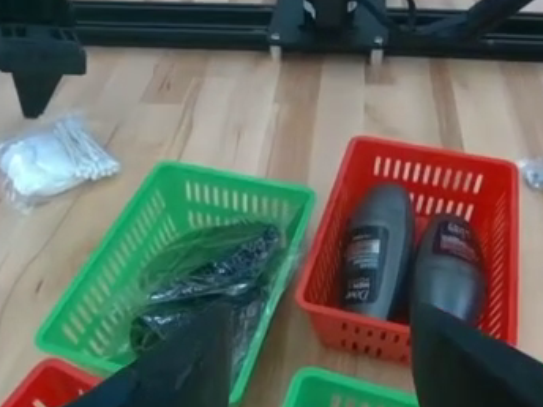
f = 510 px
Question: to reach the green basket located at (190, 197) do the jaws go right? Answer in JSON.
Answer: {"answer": false}

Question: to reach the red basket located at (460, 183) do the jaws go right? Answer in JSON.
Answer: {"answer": true}

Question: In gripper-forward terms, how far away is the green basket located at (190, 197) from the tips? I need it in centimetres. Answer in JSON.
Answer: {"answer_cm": 25.2}

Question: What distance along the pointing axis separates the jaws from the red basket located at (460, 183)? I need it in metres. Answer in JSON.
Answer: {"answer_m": 0.255}

